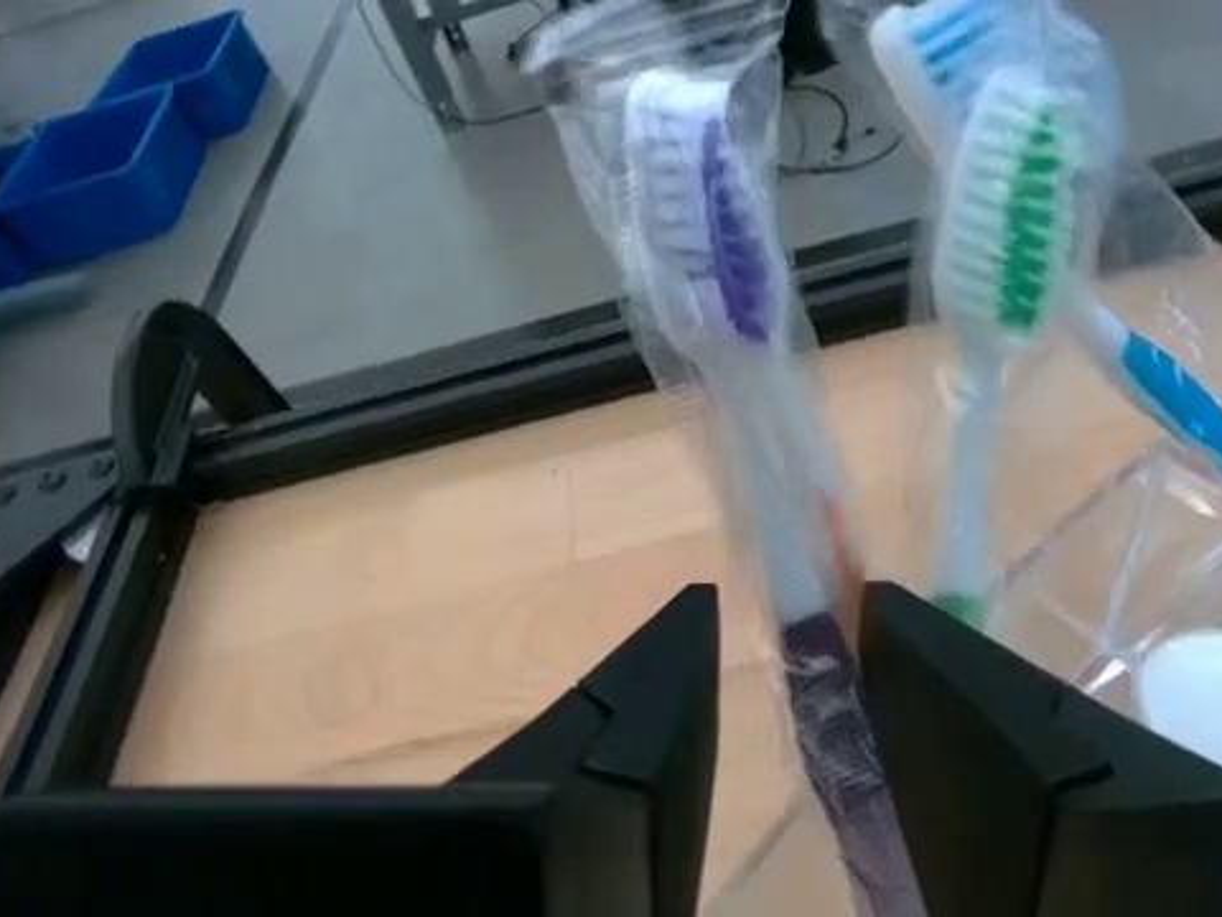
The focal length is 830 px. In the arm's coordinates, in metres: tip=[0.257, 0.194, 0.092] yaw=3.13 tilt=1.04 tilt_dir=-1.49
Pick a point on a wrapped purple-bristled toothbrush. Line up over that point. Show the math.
Wrapped purple-bristled toothbrush: pixel (729, 281)
Going straight down, the gripper lands at: (785, 610)
Offset right in the image ≈ -0.001 m
Offset up in the image ≈ 0.017 m
Image right, in the arm's axes = (cos(yaw), sin(yaw)) = (cos(3.13), sin(3.13)) = (-1.000, 0.012)
Image up, in the arm's axes = (-sin(yaw), cos(yaw)) = (-0.012, -1.000)
Move = offset right · image right + offset up · image up = -0.001 · (-1.000, 0.012) + 0.017 · (-0.012, -1.000) = (0.001, -0.017) m
Goal = tip + move = (0.257, 0.194) + (0.001, -0.017) = (0.258, 0.177) m
Length of the move = √(0.001² + (-0.017)²) = 0.017 m
Lined up to begin with (within 0.02 m)? 0.017 < 0.02, so yes
